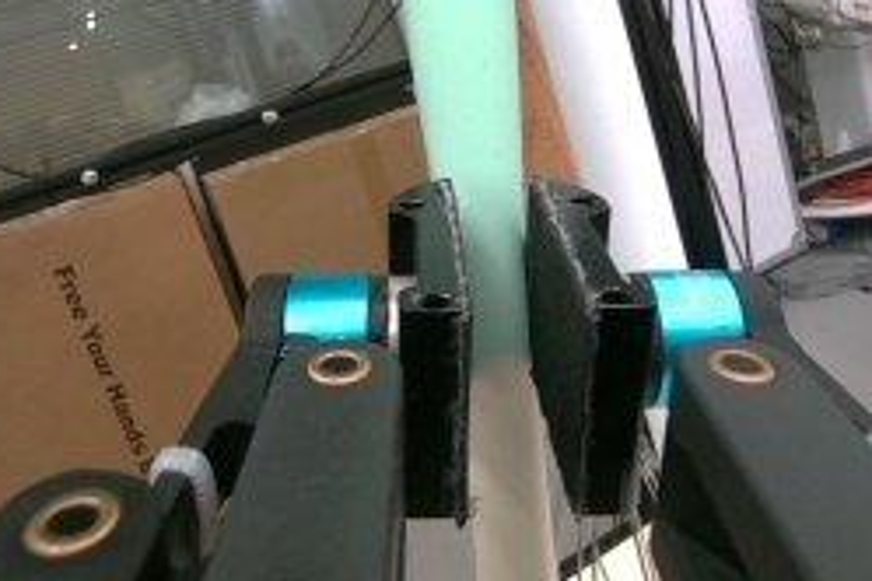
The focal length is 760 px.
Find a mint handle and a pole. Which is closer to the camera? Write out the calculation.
Mint handle: at (453, 12), depth ≈ 11.9 cm
Pole: at (572, 29), depth ≈ 16.9 cm
Depths: 11.9 < 16.9
Closer: mint handle
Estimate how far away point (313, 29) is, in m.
2.658
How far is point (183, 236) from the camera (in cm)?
171.5
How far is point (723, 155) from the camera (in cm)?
216.7
